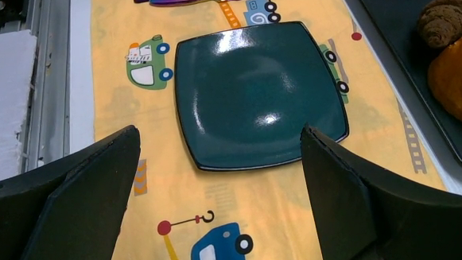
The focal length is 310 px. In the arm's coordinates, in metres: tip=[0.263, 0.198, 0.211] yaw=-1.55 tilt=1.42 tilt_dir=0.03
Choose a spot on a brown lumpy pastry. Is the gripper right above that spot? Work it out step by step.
Brown lumpy pastry: at (445, 17)
Where the gripper would land: (226, 212)
Gap right in the image ≈ 0.254 m
Gap up in the image ≈ 0.209 m
Image right, in the arm's axes = (cos(yaw), sin(yaw)) = (cos(-1.55), sin(-1.55)) = (0.021, -1.000)
Image up, in the arm's axes = (-sin(yaw), cos(yaw)) = (1.000, 0.021)
Move = gap right × image right + gap up × image up = 0.254 × (0.021, -1.000) + 0.209 × (1.000, 0.021) = (0.214, -0.250) m
New position = tip + move = (0.263, 0.198) + (0.214, -0.250) = (0.477, -0.052) m
Length of the move = √(0.214² + (-0.250)²) = 0.329 m
Lined up (within 0.02 m)? 0.329 ≥ 0.02, so no
